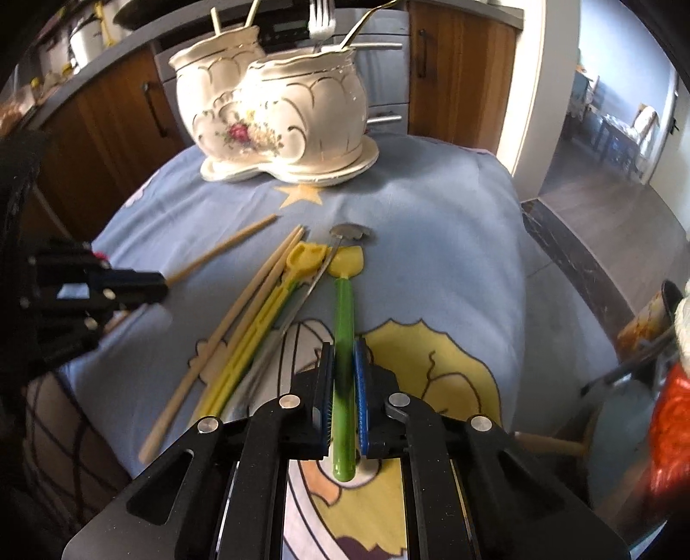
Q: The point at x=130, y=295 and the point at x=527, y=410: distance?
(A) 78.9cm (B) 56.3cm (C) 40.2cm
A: A
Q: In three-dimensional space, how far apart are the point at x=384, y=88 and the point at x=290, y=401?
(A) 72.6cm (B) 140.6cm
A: A
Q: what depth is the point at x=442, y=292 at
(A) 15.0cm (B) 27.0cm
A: A
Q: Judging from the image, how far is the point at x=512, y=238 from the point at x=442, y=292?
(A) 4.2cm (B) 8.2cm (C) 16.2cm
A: B
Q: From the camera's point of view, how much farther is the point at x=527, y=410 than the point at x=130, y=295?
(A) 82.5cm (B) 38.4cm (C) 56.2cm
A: B
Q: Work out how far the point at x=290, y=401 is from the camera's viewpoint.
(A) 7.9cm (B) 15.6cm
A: A
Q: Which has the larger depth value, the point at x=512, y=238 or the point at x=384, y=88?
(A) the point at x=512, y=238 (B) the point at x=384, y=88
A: B
